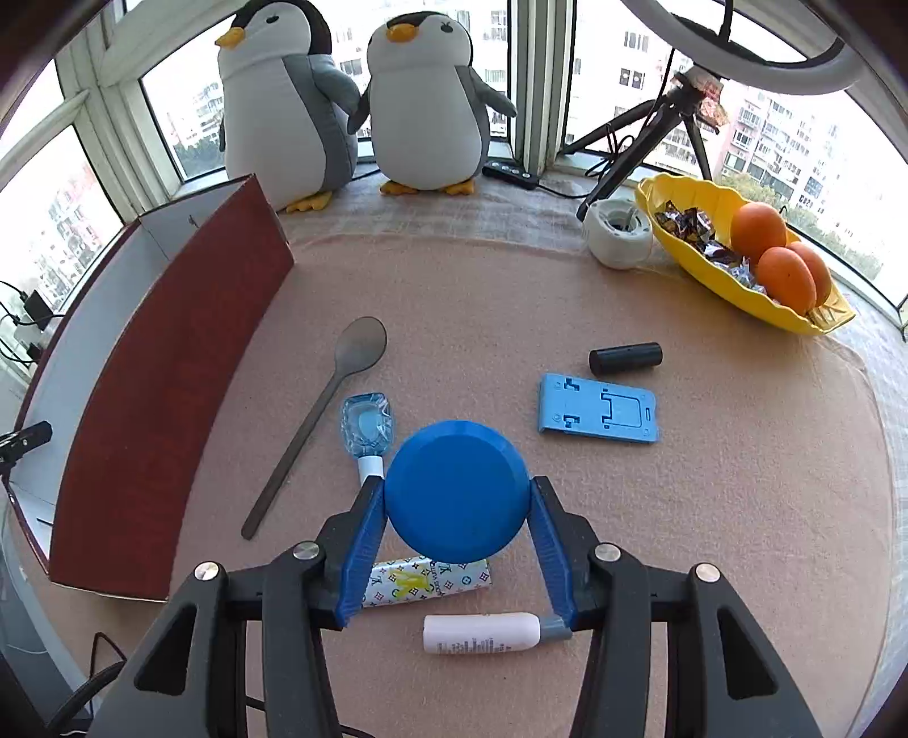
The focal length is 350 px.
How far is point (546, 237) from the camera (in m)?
0.291
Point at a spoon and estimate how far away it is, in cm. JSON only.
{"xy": [361, 344], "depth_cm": 23.8}
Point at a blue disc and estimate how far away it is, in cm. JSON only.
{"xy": [458, 482], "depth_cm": 10.9}
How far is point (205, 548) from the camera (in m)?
0.169
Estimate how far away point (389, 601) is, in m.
0.151
